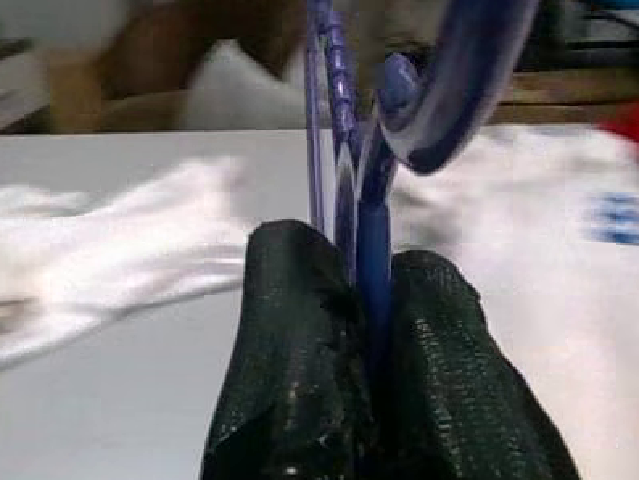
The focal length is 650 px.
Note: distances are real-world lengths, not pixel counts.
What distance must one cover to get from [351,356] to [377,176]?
0.025m

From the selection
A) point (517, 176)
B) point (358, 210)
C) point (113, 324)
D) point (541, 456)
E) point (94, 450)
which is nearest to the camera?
point (541, 456)

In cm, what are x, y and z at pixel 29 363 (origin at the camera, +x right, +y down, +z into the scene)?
(-16.6, 7.1, 37.4)

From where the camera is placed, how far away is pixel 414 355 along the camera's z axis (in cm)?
7.0

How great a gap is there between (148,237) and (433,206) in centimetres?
21.4

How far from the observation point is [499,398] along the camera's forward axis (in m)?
0.064

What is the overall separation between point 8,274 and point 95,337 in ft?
0.225

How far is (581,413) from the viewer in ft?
0.811

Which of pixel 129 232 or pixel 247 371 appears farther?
pixel 129 232

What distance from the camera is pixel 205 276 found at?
1.432ft

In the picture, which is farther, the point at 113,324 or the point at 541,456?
the point at 113,324

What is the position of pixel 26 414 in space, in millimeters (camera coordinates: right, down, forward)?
(-151, 90, 336)

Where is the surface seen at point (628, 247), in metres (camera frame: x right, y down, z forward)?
(0.146, 0.003, 0.311)

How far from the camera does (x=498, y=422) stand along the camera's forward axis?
6.2 cm

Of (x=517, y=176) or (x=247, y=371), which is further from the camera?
(x=517, y=176)

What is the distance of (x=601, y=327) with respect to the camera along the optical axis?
0.902ft

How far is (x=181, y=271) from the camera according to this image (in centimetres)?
43.6

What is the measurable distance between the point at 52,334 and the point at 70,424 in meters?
0.079

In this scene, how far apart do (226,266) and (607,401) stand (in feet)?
0.849

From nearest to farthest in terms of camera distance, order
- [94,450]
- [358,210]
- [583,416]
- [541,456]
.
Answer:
[541,456], [358,210], [583,416], [94,450]

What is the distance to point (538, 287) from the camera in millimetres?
295

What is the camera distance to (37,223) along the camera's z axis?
507 millimetres
